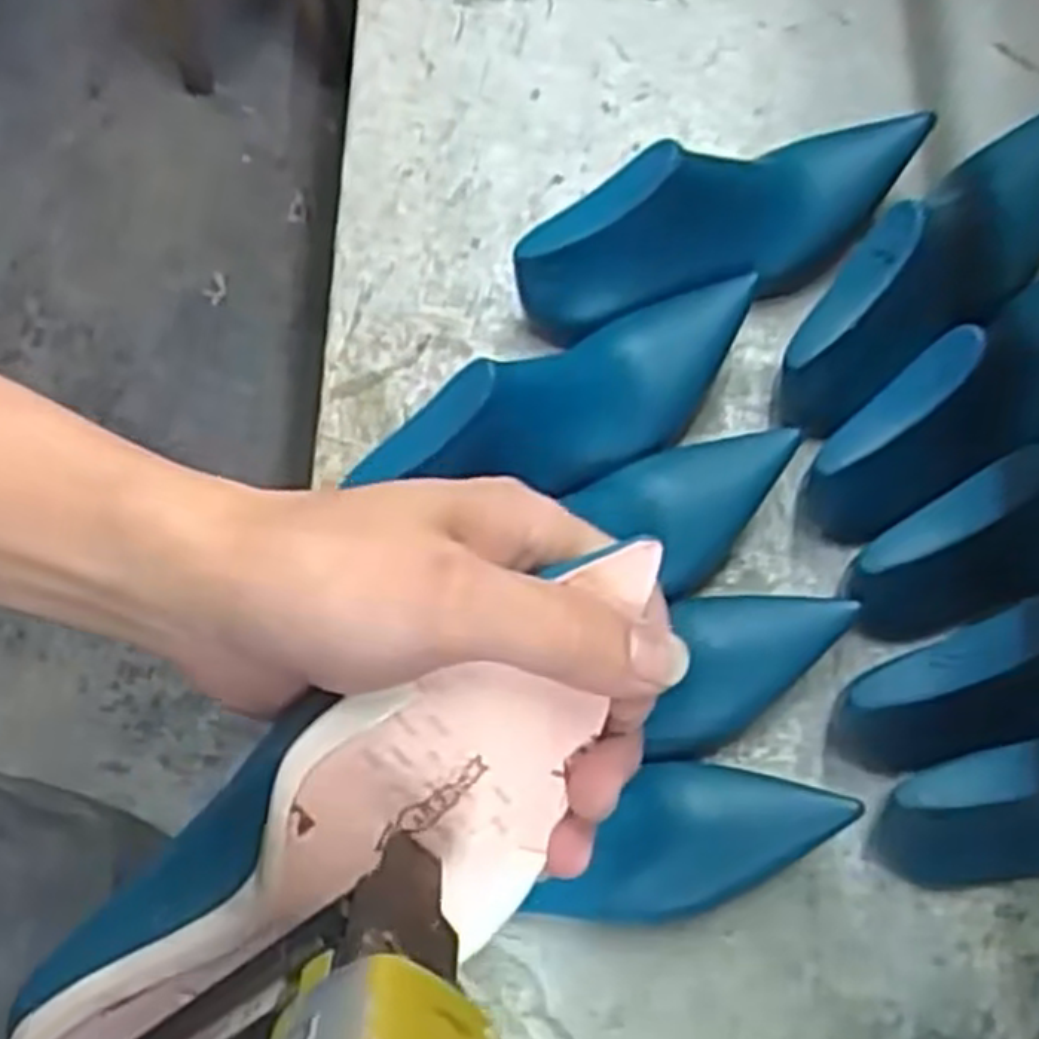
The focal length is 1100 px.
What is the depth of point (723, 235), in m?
0.612
